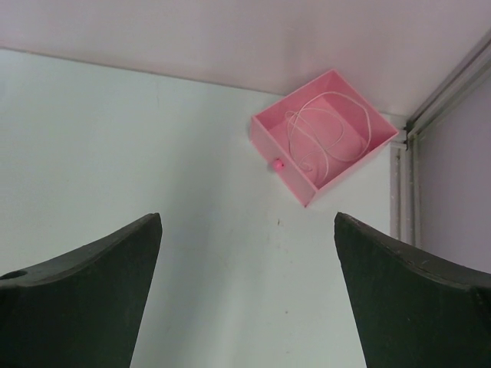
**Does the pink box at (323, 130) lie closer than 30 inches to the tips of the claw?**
yes

